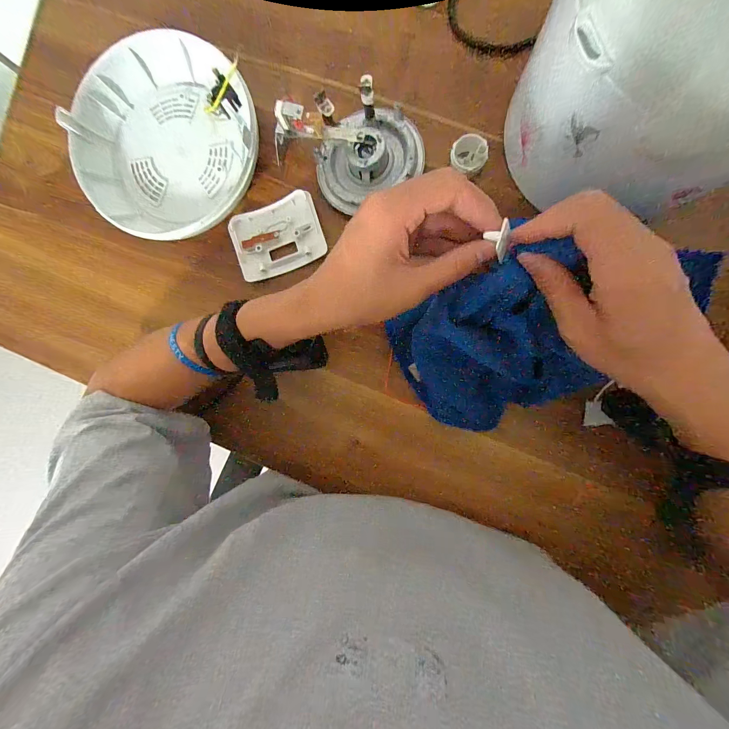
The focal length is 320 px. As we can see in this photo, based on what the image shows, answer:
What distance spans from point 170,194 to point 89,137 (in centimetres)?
10.3

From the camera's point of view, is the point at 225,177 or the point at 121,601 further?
the point at 225,177

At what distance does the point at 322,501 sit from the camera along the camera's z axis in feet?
0.957

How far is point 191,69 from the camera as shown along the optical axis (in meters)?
0.352

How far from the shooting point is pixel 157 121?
36.1cm

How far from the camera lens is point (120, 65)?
34.8cm

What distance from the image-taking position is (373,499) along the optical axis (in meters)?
0.317

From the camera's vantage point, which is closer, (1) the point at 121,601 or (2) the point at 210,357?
(1) the point at 121,601

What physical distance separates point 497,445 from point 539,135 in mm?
286

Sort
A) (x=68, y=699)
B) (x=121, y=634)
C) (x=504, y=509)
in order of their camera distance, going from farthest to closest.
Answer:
1. (x=504, y=509)
2. (x=121, y=634)
3. (x=68, y=699)

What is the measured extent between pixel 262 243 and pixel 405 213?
0.689ft

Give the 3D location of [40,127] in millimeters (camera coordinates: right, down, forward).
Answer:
(-407, -297, 395)

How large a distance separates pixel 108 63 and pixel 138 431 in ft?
1.330

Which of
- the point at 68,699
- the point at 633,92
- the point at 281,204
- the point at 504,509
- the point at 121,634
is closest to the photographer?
the point at 68,699

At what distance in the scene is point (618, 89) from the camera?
19.5 centimetres

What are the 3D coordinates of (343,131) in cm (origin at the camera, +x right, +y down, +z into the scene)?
(-2.2, -24.5, 33.1)

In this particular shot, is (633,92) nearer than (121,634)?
No

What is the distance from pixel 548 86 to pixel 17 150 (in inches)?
23.29

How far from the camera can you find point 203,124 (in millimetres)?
349

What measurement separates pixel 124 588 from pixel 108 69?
1.659 feet

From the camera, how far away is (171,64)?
0.352 meters

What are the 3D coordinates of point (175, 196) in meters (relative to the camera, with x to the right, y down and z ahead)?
(-0.217, -0.193, 0.362)

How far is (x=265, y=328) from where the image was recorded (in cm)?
25.8
